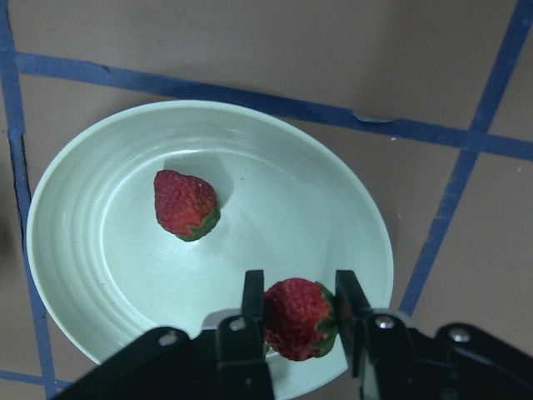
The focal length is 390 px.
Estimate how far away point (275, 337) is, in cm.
15.6
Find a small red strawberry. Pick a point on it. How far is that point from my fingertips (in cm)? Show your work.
Where the fingertips would meet: at (301, 293), depth ≈ 15.9 cm
Small red strawberry: at (187, 212), depth ≈ 19.2 cm
Forward = object depth − fingertip depth = 19.2 − 15.9 = 3.3 cm
Right of the fingertips ≈ -5.4 cm
Down from the fingertips ≈ -3.2 cm
Total distance = √(forward² + right² + down²) = √(3.3² + (-5.4)² + (-3.2)²) = 7.1 cm
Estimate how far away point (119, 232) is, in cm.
22.3
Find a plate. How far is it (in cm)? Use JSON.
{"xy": [115, 278], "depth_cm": 23.7}
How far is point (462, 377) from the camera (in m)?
0.098
